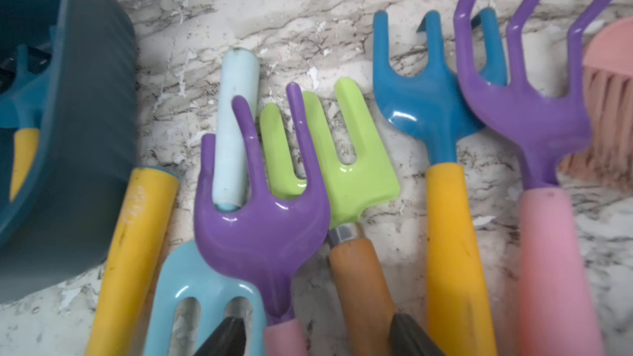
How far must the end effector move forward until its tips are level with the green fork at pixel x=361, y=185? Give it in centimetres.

6.2 centimetres

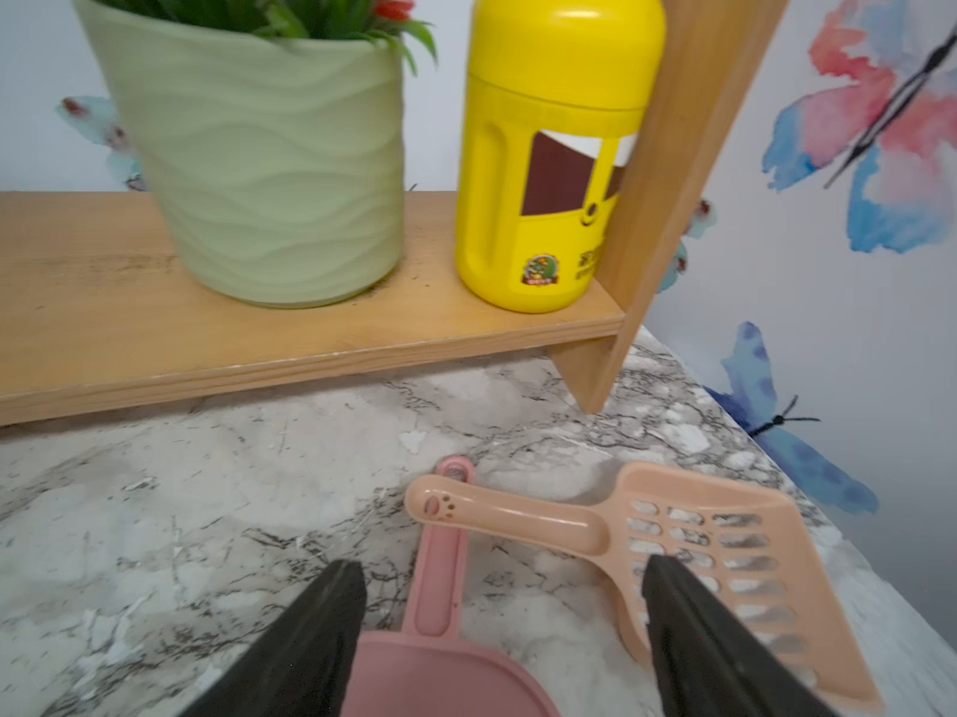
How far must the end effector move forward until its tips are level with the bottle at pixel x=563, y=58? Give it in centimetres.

10.0 centimetres

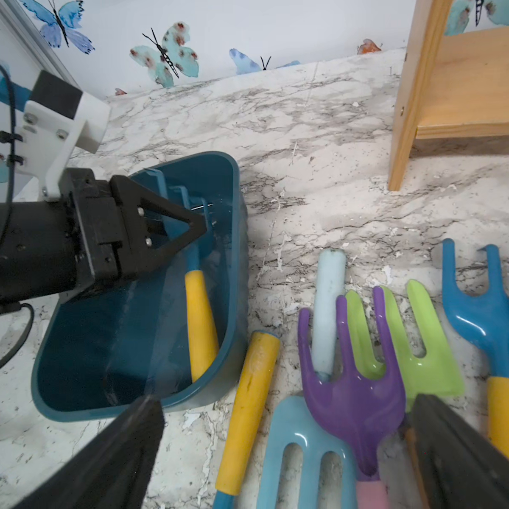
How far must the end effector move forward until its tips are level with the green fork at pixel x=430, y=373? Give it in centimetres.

8.3 centimetres

